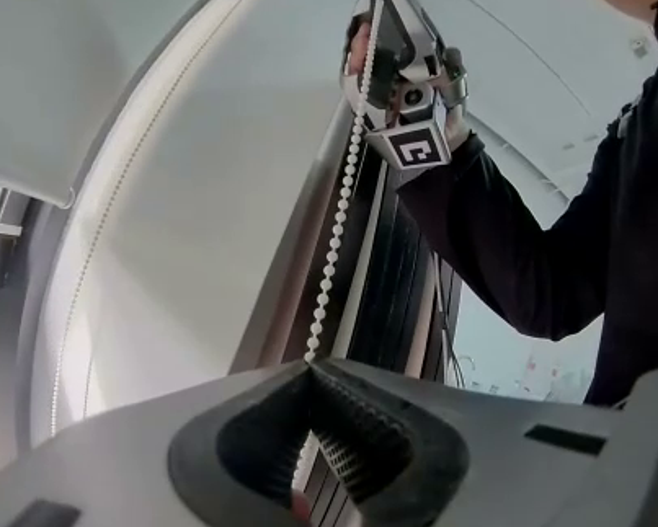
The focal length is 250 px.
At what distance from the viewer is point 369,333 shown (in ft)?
1.455

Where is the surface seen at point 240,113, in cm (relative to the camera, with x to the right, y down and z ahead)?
(-10.3, -18.0, 25.1)

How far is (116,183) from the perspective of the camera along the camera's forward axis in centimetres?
20.6

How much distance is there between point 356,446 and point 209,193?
25.7 cm

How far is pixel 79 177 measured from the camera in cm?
18.5

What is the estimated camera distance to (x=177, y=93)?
8.80 inches

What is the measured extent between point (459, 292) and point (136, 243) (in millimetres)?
589

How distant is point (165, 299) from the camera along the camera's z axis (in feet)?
0.743

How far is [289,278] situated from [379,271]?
0.660 feet

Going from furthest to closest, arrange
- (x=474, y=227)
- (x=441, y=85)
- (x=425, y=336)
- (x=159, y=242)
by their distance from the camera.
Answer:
(x=425, y=336) > (x=474, y=227) > (x=159, y=242) > (x=441, y=85)

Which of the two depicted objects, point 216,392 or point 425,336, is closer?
point 216,392

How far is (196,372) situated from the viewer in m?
0.236

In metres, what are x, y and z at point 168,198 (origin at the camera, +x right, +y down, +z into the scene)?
(-0.172, -0.069, 0.226)

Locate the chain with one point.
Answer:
(342, 206)

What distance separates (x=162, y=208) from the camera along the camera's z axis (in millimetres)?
224

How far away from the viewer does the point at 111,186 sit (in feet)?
0.670

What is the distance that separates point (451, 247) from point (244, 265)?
0.782 feet

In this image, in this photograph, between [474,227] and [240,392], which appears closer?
[240,392]
